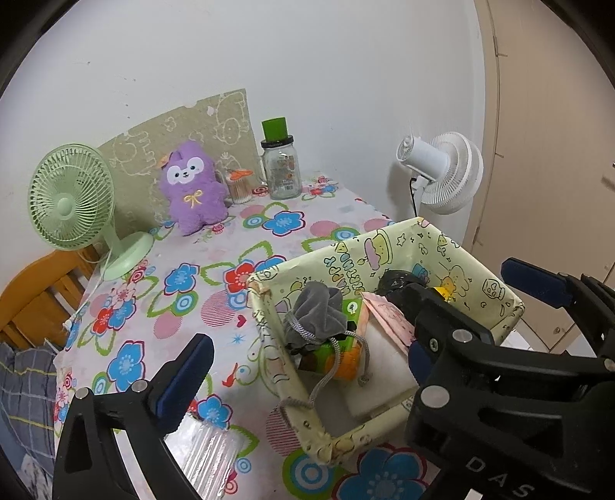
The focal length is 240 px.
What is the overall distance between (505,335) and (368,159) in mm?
724

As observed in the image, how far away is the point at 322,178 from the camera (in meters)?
0.620

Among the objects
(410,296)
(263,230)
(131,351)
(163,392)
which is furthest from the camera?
(263,230)

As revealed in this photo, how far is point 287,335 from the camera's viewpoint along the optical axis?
0.608ft

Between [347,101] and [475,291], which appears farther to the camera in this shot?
[347,101]

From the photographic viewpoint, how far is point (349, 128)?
0.657 metres

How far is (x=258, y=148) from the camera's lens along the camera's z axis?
59.4 cm

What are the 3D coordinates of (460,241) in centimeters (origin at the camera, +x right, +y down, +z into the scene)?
(93.1, -6.8, 123.7)

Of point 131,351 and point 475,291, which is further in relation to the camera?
point 131,351

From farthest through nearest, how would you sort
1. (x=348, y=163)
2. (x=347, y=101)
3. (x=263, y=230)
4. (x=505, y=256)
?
(x=505, y=256) → (x=348, y=163) → (x=347, y=101) → (x=263, y=230)

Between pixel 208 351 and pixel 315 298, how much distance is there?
102 mm

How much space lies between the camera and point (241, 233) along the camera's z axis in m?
0.456

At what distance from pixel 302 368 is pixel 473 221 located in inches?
51.41

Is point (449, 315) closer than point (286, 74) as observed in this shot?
Yes

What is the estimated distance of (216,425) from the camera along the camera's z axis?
17.9cm

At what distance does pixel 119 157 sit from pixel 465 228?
159.6 cm

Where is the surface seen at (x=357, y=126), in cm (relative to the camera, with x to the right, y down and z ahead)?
(15.3, -38.8, 65.9)

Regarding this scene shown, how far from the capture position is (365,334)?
0.645 ft

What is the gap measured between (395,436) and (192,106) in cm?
70.8

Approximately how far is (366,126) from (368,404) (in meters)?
0.742

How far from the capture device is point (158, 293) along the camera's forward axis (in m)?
0.347

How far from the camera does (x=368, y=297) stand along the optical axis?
21.3 cm

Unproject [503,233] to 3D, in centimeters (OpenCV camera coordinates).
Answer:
(98.5, -10.7, 89.9)
